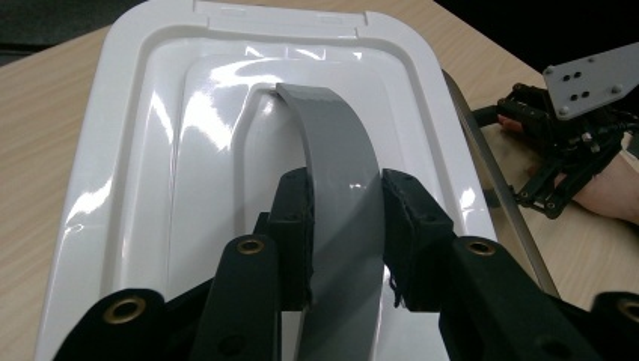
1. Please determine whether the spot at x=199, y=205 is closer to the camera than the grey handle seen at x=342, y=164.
No.
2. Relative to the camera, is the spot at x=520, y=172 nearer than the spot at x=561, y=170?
No.
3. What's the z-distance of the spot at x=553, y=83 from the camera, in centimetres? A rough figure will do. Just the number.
28
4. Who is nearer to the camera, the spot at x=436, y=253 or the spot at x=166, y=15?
spot at x=436, y=253
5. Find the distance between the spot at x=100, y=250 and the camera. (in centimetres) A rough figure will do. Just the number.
10
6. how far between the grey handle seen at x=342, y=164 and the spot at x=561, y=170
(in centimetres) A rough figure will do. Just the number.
30
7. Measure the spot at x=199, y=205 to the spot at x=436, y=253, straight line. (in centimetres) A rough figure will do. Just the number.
9
